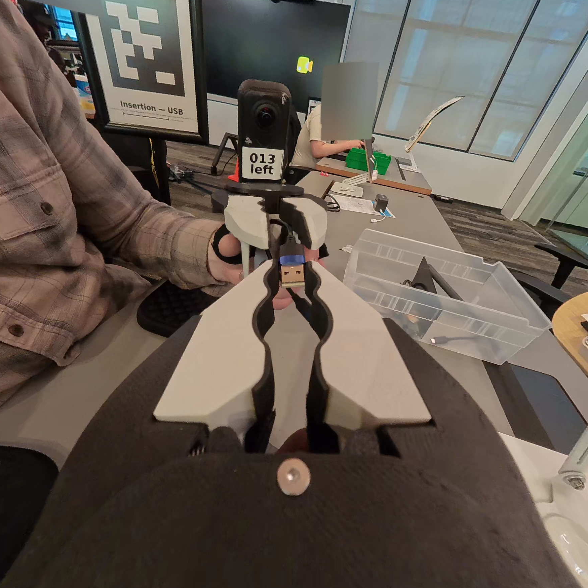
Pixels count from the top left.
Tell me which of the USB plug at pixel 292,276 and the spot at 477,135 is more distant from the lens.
The spot at 477,135
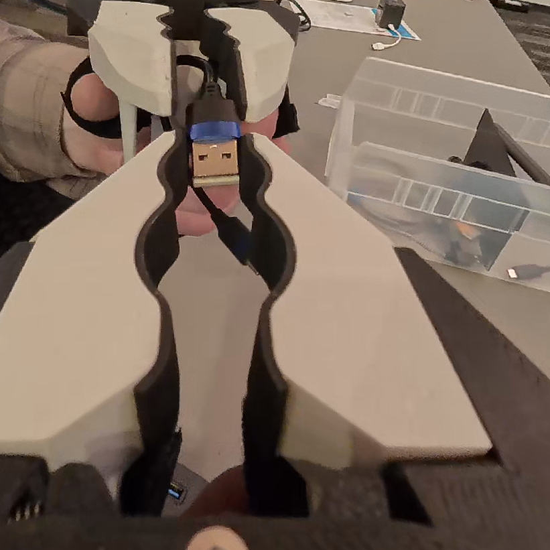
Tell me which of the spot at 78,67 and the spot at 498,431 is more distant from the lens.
The spot at 78,67
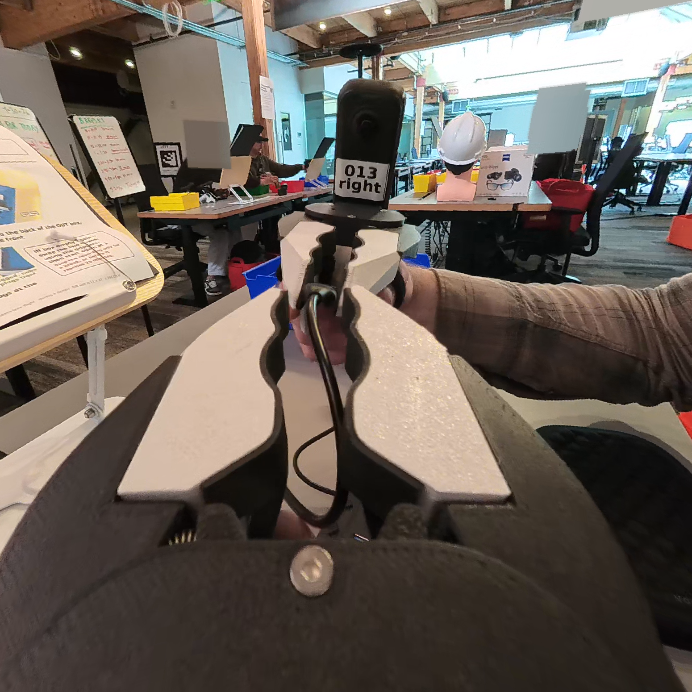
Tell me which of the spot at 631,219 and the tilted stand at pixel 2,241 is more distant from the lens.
The spot at 631,219
